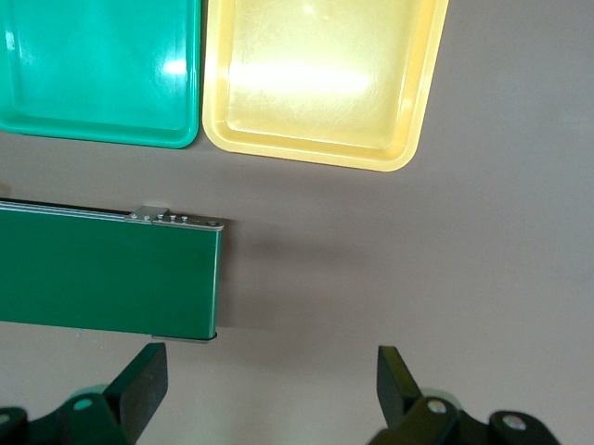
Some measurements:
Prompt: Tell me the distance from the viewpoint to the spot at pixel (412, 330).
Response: 548 millimetres.

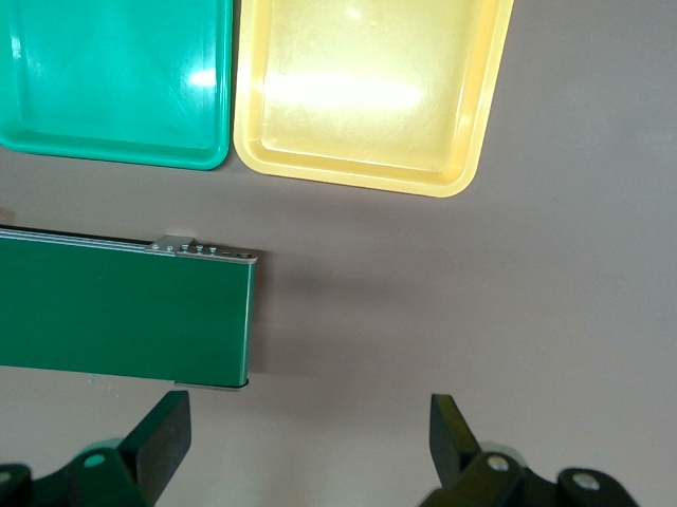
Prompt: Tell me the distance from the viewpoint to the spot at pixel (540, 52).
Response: 439 millimetres.

